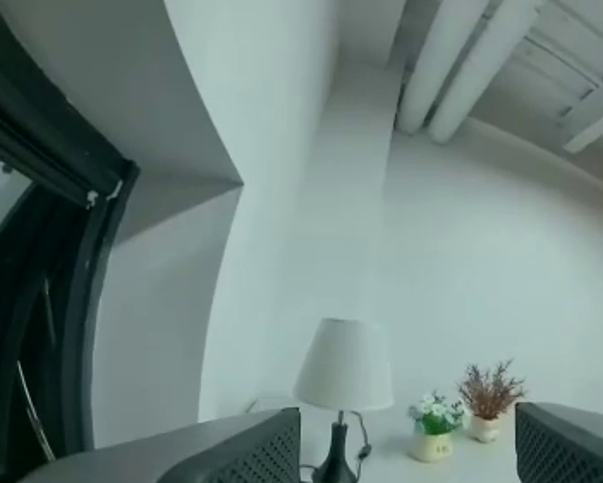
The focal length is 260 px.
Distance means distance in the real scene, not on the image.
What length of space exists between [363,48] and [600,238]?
2.327m

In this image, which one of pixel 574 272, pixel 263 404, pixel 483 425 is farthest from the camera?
pixel 574 272

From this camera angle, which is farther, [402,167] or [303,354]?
[402,167]

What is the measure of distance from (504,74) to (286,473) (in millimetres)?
2289

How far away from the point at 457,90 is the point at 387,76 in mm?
465

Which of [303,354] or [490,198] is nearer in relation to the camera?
[303,354]

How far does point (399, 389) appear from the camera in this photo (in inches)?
44.48

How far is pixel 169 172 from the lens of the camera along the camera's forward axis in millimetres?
601

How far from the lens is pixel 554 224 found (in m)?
1.263

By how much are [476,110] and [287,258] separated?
1634mm

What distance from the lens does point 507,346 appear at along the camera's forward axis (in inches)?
43.23

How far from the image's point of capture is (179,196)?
58.5 centimetres

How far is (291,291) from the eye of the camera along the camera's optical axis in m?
1.110

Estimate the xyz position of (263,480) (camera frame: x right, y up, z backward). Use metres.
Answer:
(-0.018, -0.072, -0.065)

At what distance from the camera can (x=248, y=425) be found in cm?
7.6

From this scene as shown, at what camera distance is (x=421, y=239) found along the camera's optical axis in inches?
52.78

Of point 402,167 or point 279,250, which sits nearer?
point 279,250

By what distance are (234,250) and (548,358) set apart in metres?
1.863

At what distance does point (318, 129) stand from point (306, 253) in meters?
0.651

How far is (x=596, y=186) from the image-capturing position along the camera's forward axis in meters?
1.306

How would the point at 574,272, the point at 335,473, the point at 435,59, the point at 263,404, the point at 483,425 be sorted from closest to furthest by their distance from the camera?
the point at 335,473
the point at 483,425
the point at 263,404
the point at 435,59
the point at 574,272

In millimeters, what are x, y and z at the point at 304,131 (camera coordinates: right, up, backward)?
(-3, 447, -1061)

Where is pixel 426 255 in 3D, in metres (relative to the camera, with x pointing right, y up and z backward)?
(0.683, -0.068, -1.312)
